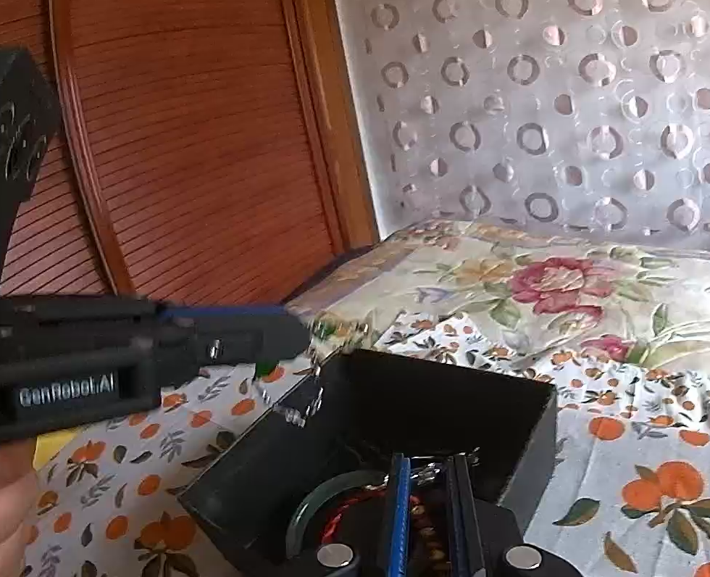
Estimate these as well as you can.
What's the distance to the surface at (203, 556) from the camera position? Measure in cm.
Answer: 20.4 cm
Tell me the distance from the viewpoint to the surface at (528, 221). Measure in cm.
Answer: 197.5 cm
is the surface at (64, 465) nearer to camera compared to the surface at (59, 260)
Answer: yep
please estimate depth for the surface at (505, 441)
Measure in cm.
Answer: 19.3 cm
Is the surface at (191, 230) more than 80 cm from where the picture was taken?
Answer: yep
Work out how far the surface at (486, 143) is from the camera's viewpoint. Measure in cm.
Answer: 194.4 cm
